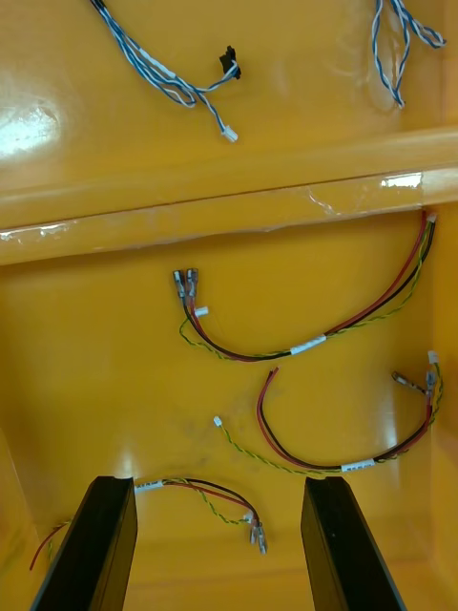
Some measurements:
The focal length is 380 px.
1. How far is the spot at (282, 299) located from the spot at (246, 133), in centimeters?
9.9
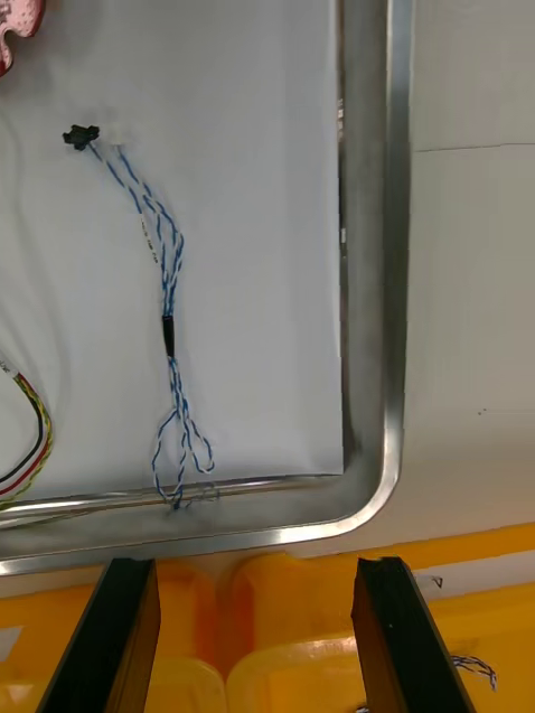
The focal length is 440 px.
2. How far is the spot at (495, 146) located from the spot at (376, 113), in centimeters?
7.3
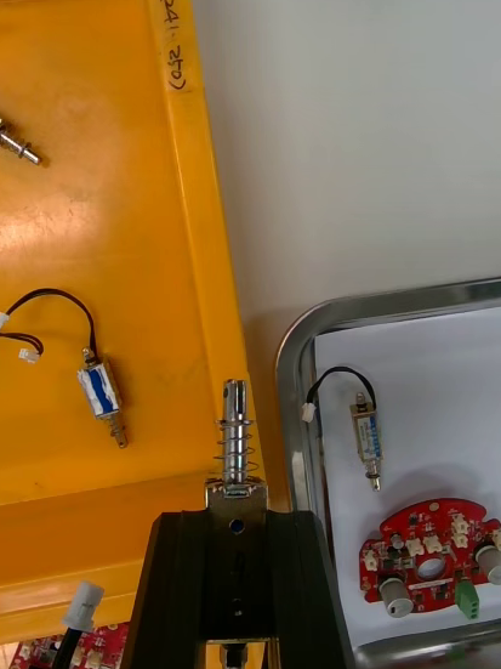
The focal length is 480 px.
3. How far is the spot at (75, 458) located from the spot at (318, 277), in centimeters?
17.5
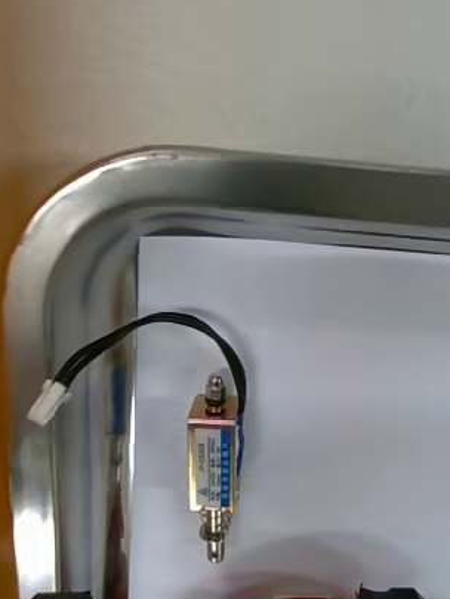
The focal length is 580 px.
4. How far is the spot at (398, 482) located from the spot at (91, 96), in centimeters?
14.3
